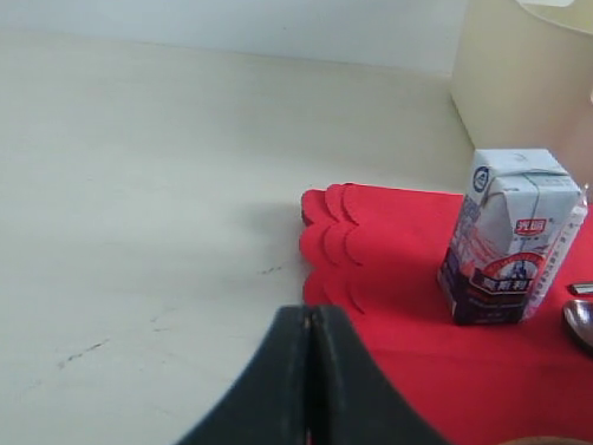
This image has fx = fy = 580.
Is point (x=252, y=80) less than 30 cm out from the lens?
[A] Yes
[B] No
B
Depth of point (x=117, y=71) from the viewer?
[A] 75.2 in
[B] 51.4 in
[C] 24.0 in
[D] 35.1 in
C
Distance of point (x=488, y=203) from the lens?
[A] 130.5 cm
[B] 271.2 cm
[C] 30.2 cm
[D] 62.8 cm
C
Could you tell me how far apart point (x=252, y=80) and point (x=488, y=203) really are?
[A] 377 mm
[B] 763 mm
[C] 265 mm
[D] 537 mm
A
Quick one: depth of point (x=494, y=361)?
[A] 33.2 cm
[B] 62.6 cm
A
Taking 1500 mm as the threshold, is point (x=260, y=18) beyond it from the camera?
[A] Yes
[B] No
B
